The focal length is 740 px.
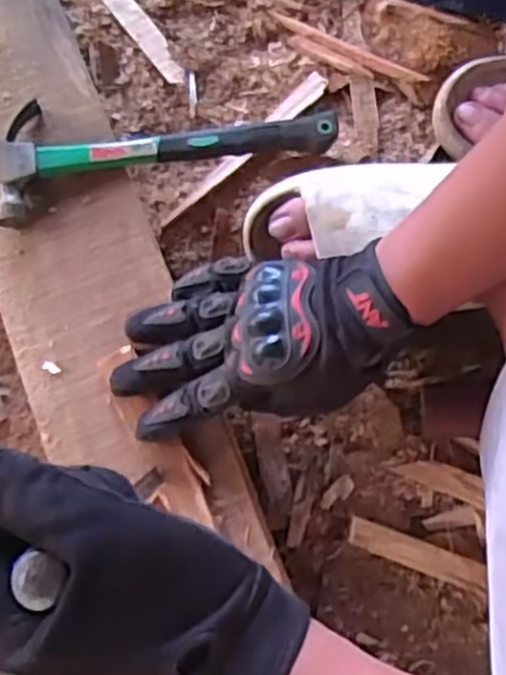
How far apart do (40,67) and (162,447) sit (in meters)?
0.321

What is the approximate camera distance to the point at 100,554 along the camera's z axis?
11.12 inches

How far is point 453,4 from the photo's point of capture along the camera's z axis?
2.023 feet

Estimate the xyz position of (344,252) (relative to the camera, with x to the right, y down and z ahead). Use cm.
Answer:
(6.5, -6.0, 52.3)

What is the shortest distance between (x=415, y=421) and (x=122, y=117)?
0.342 meters

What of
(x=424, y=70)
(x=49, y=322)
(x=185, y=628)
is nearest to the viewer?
(x=185, y=628)

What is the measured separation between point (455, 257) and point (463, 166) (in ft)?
0.170

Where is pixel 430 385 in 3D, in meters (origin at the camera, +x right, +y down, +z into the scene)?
(0.135, 0.035, 0.566)

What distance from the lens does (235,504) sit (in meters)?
0.523

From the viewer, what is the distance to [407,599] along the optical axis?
21.66 inches

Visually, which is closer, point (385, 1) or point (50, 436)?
point (50, 436)

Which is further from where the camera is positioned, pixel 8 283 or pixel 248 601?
pixel 8 283

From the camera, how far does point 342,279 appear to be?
464 millimetres

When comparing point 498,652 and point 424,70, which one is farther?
point 424,70

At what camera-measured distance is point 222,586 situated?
300 mm

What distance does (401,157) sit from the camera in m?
0.612

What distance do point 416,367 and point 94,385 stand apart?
23.8 centimetres

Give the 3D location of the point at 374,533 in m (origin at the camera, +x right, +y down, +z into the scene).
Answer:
(0.085, 0.135, 0.538)

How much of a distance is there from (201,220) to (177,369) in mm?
154

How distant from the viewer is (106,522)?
0.940 ft

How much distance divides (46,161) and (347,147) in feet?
0.790

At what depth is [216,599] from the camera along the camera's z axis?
296mm

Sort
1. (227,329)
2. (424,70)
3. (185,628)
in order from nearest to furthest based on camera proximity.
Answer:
(185,628) → (227,329) → (424,70)
